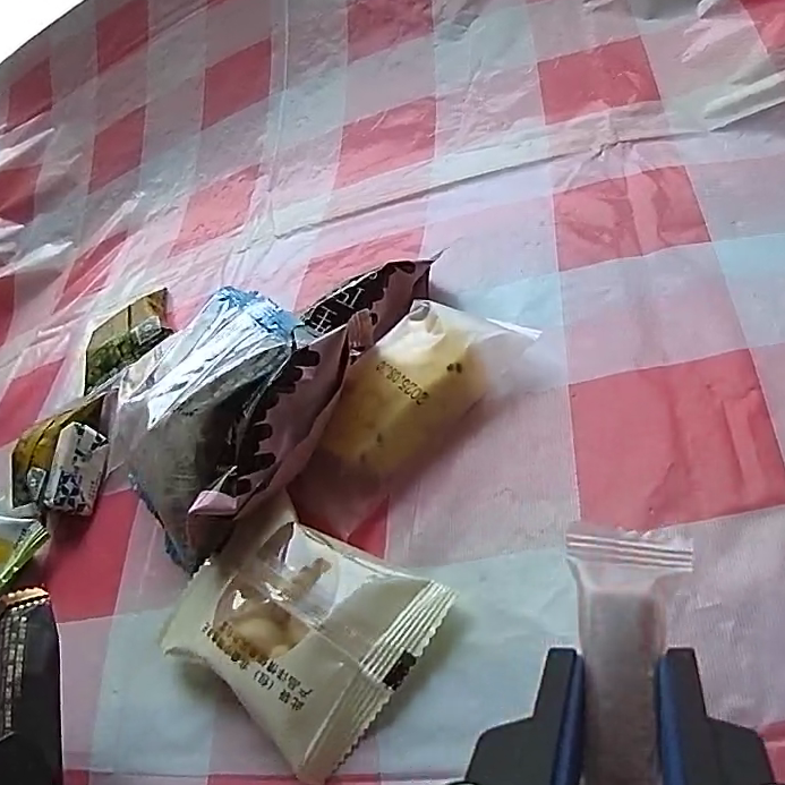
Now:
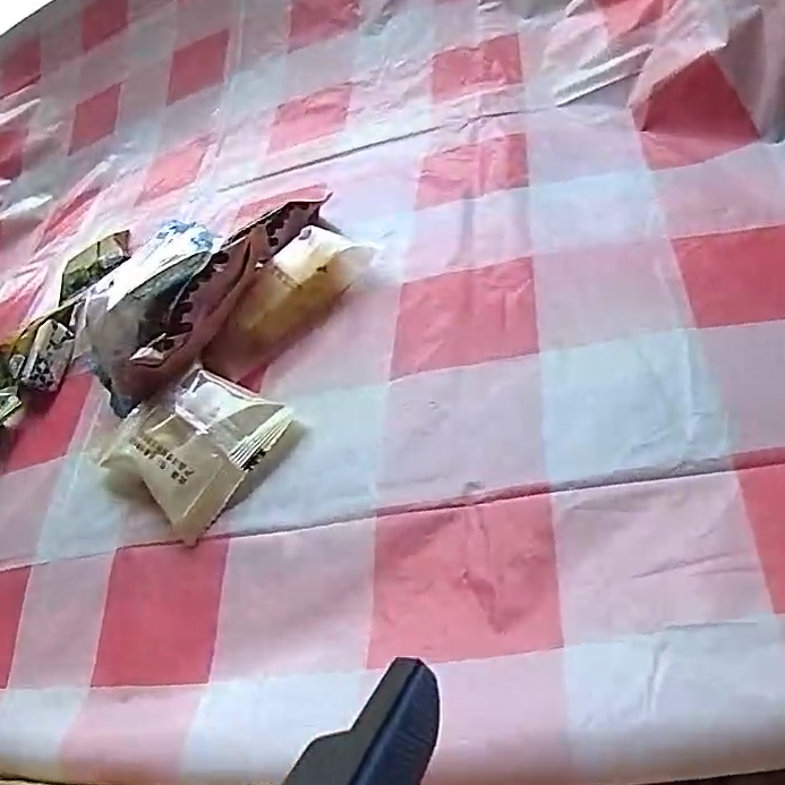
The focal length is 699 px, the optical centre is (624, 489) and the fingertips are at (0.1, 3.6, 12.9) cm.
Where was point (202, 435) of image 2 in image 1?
[316, 637]
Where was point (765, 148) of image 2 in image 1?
out of view
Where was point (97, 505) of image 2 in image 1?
[168, 704]
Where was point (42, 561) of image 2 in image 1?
[103, 769]
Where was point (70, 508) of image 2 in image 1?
[130, 699]
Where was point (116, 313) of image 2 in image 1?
[162, 431]
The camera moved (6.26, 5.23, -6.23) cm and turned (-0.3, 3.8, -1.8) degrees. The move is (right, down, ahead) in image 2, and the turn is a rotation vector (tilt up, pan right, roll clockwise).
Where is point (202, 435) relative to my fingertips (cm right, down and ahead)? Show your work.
Match in image 1: (316, 637)
Lens distortion: too large to triangulate
Depth ≈ 21.7 cm
Right of the camera ≈ -15.1 cm
Down from the camera ≈ -1.9 cm
Offset = (right, down, depth) - fingertips = (-15.1, -1.9, 21.7) - (0.1, 3.6, 12.9) = (-15.2, -5.5, 8.8) cm
Would closing now pinch that exact spot? no
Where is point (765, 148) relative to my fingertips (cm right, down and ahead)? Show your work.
Match in image 1: out of view, so can't triangulate
Depth ≈ 28.9 cm
Right of the camera ≈ 6.4 cm
Down from the camera ≈ -15.6 cm
Offset = (right, down, depth) - fingertips = (6.4, -15.6, 28.9) - (0.1, 3.6, 12.9) = (6.3, -19.2, 16.0) cm
Would closing now pinch that exact spot? no
